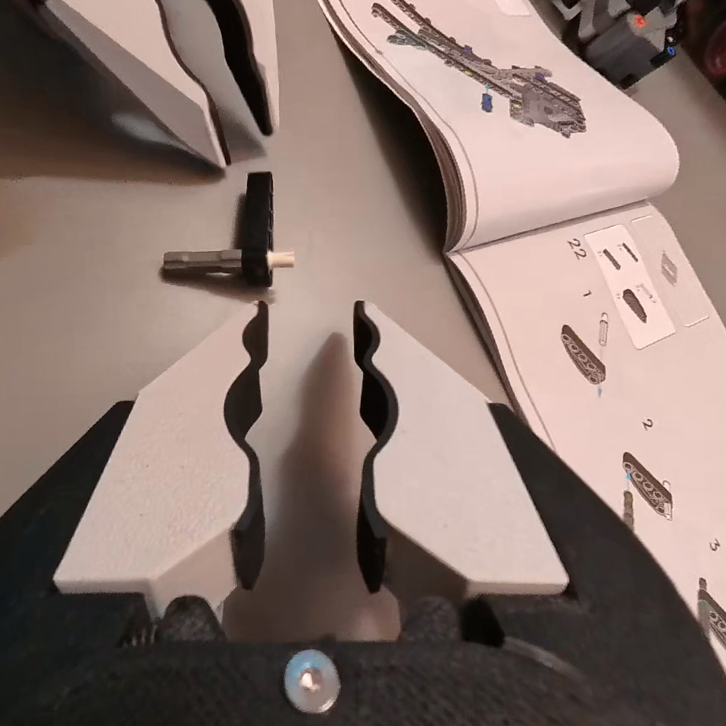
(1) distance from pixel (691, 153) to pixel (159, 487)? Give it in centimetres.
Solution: It comes to 32.5 centimetres.
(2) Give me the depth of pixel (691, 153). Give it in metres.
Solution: Its depth is about 0.281 metres.
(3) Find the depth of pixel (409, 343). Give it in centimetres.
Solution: Approximately 11.4 centimetres.
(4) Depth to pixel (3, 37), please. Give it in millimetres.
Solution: I'd say 142 millimetres.
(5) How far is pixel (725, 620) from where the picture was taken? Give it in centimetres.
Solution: Around 19.5 centimetres.
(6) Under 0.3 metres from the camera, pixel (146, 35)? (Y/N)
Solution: Y
